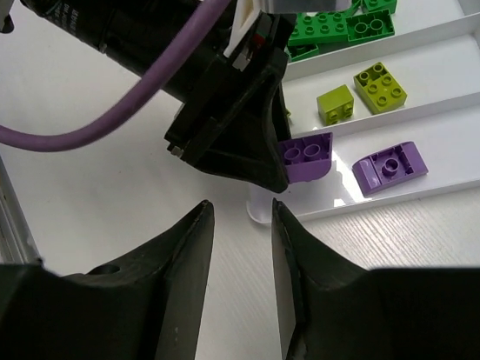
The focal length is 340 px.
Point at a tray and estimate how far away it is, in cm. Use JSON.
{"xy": [446, 56], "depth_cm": 35.3}
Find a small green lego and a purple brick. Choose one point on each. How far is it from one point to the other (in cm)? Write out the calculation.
Small green lego: pixel (336, 103), depth ≈ 33.4 cm
Purple brick: pixel (396, 165), depth ≈ 31.6 cm
Gap across the image ≈ 8.1 cm
Depth gap = 33.4 - 31.6 = 1.8 cm
Straight-line distance = √(gap across the image² + depth gap²) = √(8.1² + 1.8²) = 8.3 cm
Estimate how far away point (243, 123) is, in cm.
21.6
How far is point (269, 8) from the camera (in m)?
0.159
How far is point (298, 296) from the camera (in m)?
0.066
